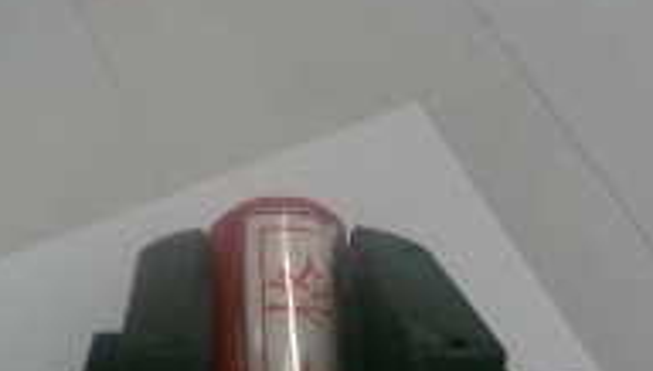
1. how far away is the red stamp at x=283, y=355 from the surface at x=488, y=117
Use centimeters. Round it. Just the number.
11
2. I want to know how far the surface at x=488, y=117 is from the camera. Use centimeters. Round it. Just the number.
18
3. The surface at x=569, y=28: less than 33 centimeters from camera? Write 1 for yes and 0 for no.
1
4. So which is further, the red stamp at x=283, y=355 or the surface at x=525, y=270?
surface at x=525, y=270
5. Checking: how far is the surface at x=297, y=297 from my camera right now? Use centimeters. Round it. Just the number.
9
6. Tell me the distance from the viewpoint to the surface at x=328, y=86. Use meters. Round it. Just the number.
0.18
